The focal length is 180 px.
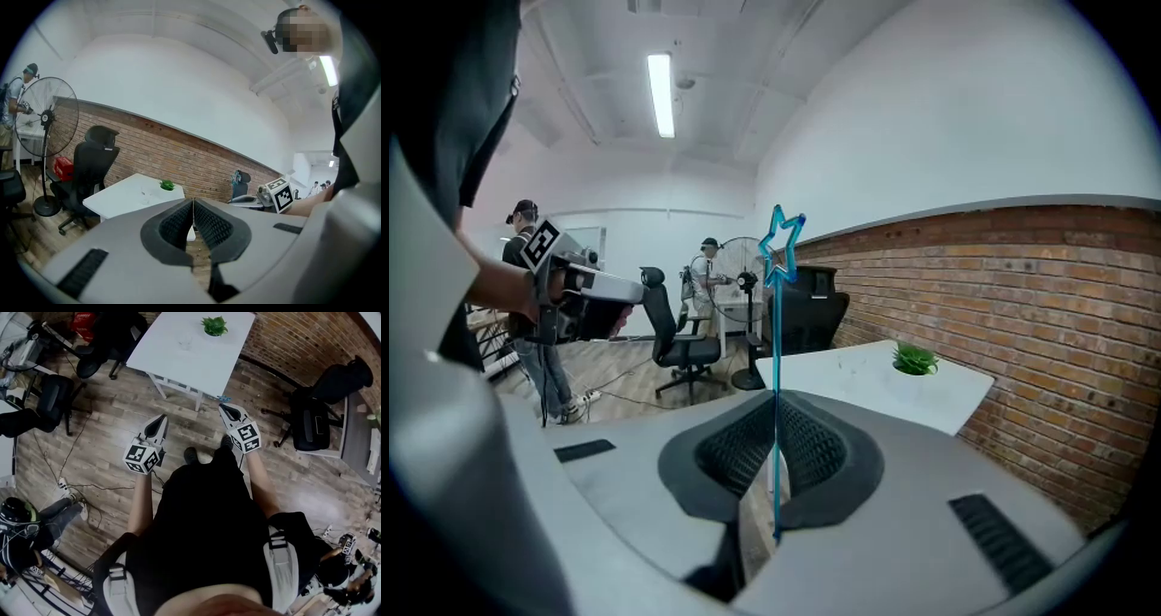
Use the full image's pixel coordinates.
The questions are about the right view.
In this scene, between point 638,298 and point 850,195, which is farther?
point 850,195

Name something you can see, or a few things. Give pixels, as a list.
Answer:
- thin blue star stick (775,362)
- brick wall (1017,327)

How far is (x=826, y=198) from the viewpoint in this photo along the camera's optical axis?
129.2 cm

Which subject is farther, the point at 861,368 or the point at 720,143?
the point at 720,143

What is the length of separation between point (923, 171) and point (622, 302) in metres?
1.148

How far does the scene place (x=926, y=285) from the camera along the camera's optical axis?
2.569 ft

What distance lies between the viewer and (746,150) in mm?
2556

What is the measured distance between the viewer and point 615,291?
178mm

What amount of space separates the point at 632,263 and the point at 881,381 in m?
3.458

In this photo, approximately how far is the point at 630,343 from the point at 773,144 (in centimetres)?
397.4

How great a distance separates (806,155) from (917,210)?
1.347 metres

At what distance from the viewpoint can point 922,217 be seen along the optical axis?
0.711 m

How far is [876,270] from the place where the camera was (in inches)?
42.39

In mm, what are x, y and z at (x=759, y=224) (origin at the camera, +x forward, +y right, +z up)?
(2837, -265, 1304)

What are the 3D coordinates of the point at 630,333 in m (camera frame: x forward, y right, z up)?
(2.647, -2.524, -0.494)

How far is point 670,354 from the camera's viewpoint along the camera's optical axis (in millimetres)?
1354

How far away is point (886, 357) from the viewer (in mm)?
749

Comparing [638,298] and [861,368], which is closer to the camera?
[638,298]
